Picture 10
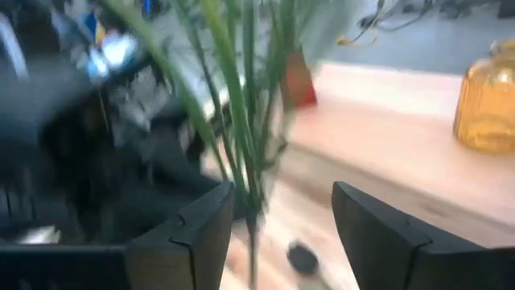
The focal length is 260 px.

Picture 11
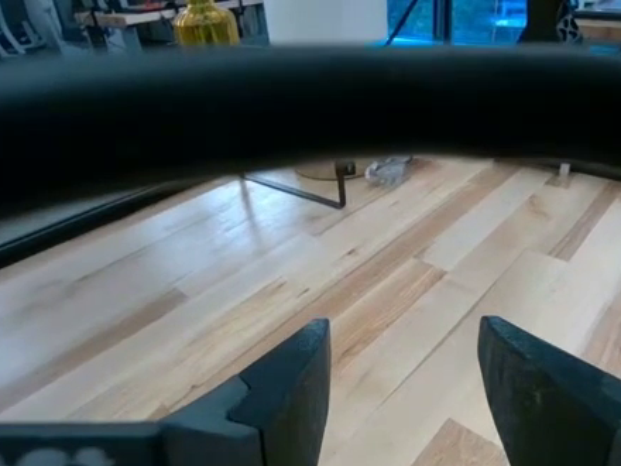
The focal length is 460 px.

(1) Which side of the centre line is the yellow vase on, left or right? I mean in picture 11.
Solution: left
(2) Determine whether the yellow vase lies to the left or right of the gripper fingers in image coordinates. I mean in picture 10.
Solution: right
